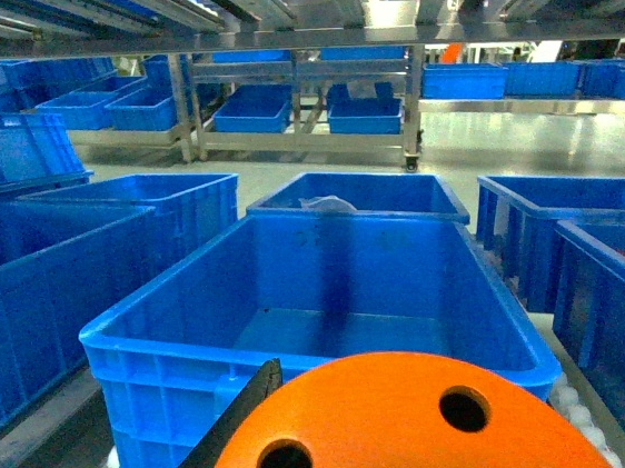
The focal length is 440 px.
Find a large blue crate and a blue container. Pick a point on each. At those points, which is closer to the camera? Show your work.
Large blue crate: at (306, 291), depth ≈ 71.3 cm
Blue container: at (39, 269), depth ≈ 50.2 cm
Depths: 50.2 < 71.3
Answer: blue container
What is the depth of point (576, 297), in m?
0.60
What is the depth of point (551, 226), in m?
0.67
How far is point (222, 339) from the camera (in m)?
0.58
